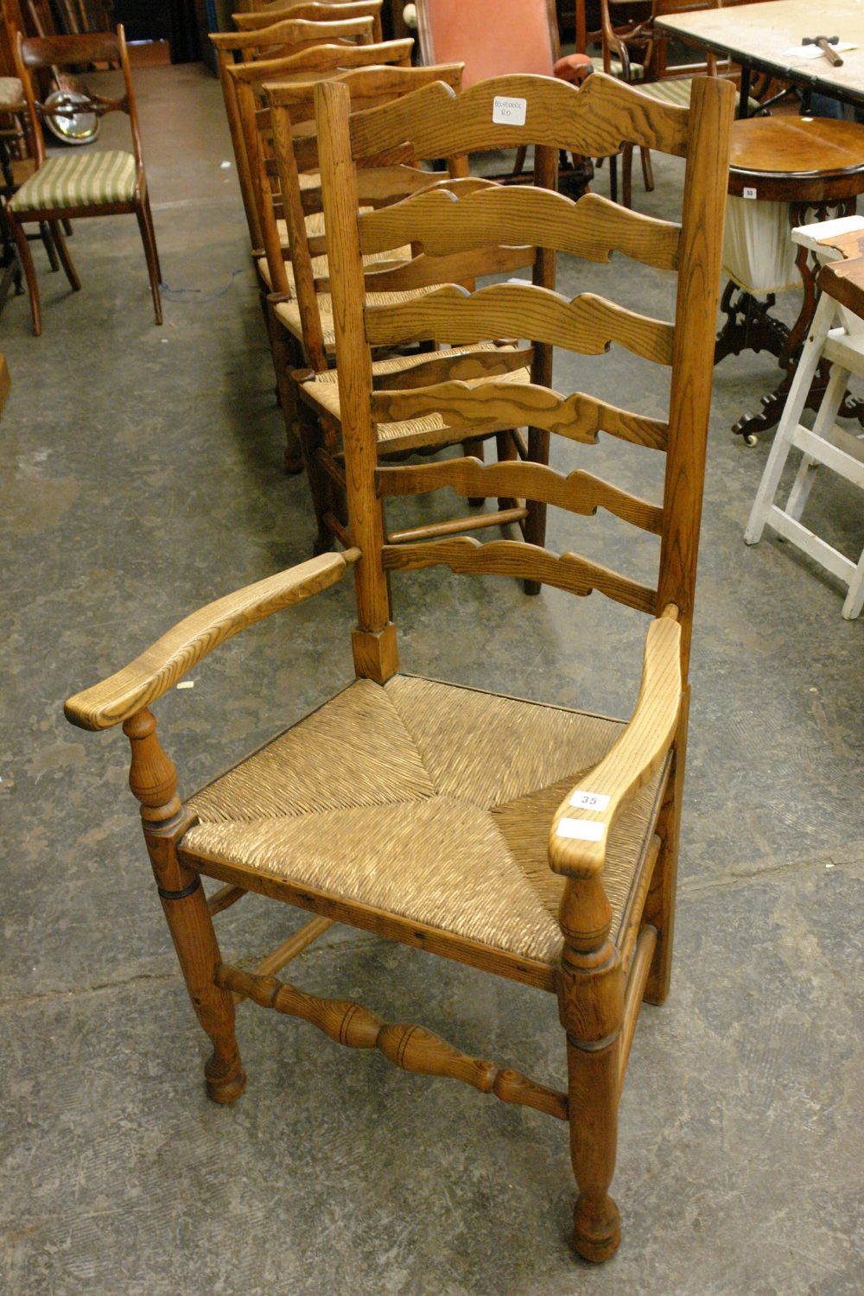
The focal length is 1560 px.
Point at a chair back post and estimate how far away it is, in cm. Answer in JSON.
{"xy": [693, 346], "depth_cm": 187.1}
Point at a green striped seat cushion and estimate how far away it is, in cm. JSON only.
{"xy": [78, 181], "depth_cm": 484.0}
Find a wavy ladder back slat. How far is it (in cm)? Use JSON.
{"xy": [540, 124], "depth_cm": 192.0}
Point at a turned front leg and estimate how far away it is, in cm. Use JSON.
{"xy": [186, 904], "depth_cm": 200.5}
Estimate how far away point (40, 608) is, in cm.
335.9
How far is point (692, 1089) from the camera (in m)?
2.188
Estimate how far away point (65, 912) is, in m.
2.537
